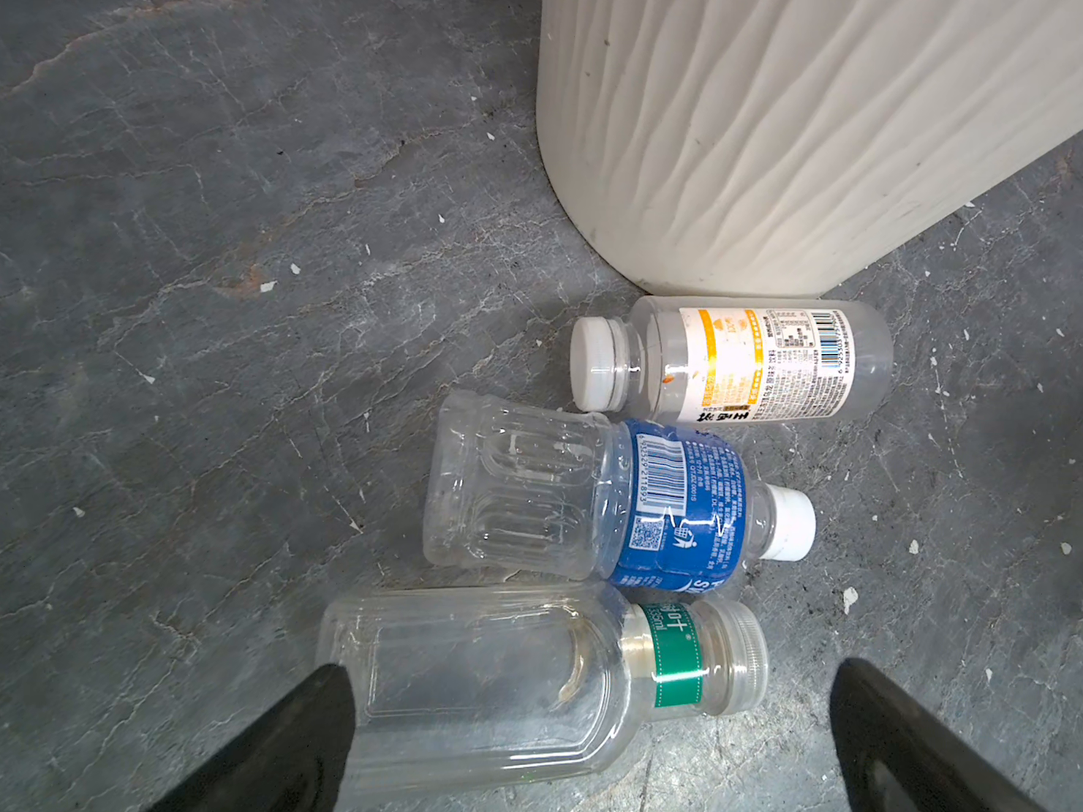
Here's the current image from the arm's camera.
Does the orange-and-white label at (767,358) lie within pixel columns width / 2 to width? Answer: yes
Of the left or right border of the picture, which does the orange-and-white label at (767,358) sit away from? Answer: left
If fog creeps into the image from the top edge, which of the blue label at (684,538) or the orange-and-white label at (767,358) is swallowed first? Answer: the orange-and-white label
